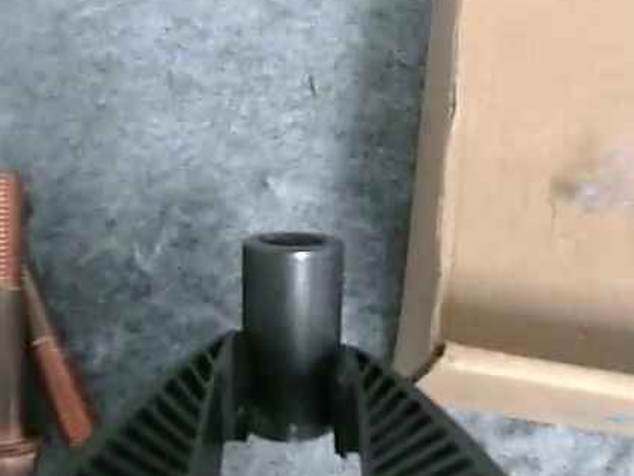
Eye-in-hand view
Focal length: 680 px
what is distance between the cardboard box at x=598, y=187 and the sleeve at x=291, y=308
Answer in millimeters. No need to be exact. Answer: 118mm
How far from the surface at x=332, y=180 is the surface at x=557, y=344 in millimeters? No need to be exact. Answer: 76mm
the sleeve at x=291, y=308 further from lens than the cardboard box at x=598, y=187 Answer: no
Distance of the surface at x=514, y=418 from the lens in millimeters? No need to be exact. Answer: 171mm
From the camera, how far is the surface at x=482, y=189 in millimeters? No need to be exact. Answer: 196mm
Which of the surface at x=136, y=425 or the surface at x=332, y=180 is the shorter distance from the camera? Answer: the surface at x=136, y=425
